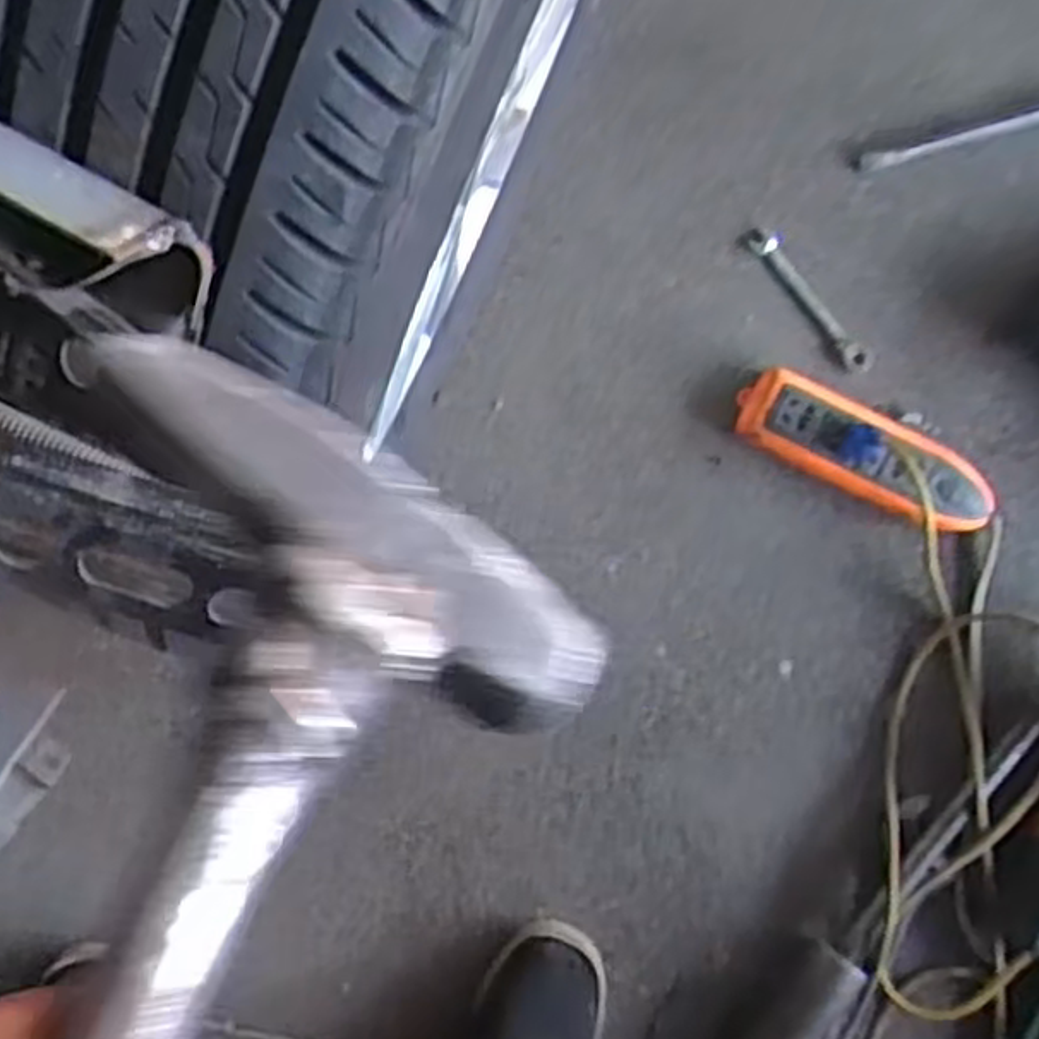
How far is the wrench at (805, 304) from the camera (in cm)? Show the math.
Edges: (750, 227), (864, 370)
Actual size parallel to the image plane ≈ 16.5 cm
Size in pixels = √((864 − 750)² + (370 − 227)²) = 183 px
Focal length ≈ 1150 px
Depth = focal length × actual size / size in pixels = 1150 × 16.5 / 183 = 103.7 cm
